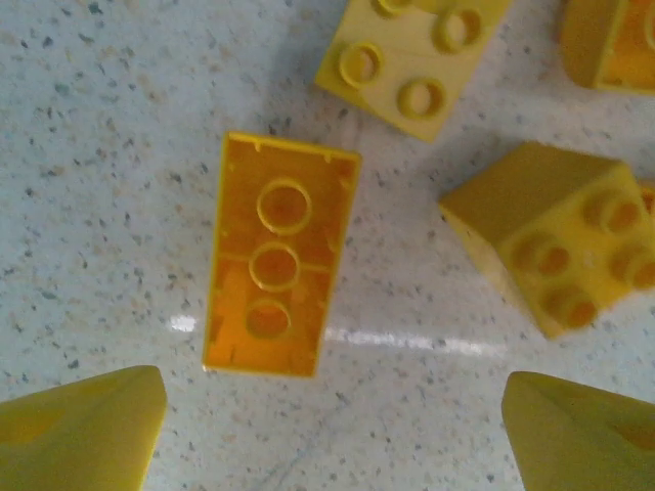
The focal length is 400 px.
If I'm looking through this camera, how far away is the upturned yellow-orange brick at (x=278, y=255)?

102 millimetres

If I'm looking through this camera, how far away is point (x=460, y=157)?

116 millimetres

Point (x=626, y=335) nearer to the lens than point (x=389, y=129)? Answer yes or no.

No

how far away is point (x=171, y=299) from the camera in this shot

125 millimetres

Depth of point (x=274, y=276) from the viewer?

103 millimetres

